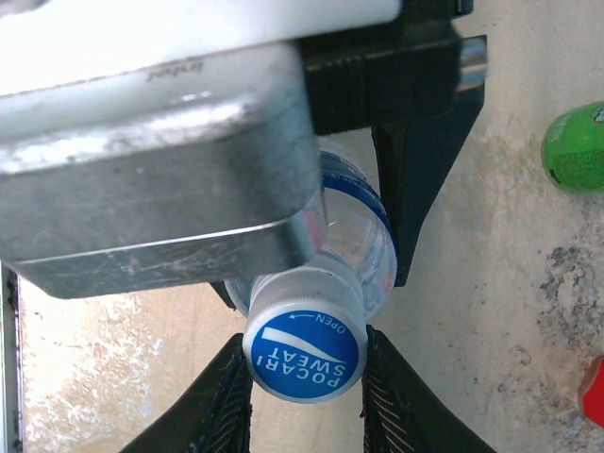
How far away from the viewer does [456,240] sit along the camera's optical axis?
0.276 meters

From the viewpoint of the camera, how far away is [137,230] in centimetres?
3.9

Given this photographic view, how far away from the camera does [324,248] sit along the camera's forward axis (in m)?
0.103

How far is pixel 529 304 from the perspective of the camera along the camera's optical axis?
297 millimetres

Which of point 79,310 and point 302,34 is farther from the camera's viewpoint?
point 79,310

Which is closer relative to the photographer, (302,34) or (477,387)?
(302,34)

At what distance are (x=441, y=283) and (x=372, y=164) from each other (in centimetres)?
10.6

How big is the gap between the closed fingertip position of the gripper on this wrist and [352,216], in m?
0.042

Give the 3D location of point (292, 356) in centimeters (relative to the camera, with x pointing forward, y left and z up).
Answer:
(8.3, 0.2, -2.9)

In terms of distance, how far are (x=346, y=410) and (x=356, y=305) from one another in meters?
0.025

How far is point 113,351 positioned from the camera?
221 mm

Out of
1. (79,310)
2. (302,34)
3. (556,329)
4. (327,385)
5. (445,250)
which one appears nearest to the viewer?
(302,34)

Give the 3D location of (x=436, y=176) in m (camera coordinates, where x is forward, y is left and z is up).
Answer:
(0.105, -0.038, 0.014)

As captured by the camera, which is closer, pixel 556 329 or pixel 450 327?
pixel 450 327

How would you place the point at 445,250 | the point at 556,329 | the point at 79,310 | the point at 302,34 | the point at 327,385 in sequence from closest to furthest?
1. the point at 302,34
2. the point at 327,385
3. the point at 79,310
4. the point at 445,250
5. the point at 556,329

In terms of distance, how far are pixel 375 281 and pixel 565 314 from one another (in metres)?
0.281

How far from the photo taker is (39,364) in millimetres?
211

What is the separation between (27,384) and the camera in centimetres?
21.0

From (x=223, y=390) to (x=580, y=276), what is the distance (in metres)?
0.348

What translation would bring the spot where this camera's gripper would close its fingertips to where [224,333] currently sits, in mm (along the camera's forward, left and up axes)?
(141, 51, -37)

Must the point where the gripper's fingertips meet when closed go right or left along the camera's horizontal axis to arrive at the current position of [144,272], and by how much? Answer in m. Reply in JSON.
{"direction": "left", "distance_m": 0.020}

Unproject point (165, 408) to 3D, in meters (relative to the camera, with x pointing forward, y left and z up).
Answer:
(0.230, 0.086, -0.115)

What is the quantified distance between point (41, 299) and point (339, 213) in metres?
0.193

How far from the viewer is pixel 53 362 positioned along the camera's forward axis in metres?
0.213

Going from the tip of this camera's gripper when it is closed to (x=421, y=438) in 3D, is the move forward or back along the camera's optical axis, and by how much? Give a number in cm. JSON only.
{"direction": "back", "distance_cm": 4.4}

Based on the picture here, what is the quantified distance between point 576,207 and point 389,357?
0.311 meters

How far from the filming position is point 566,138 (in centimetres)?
26.7
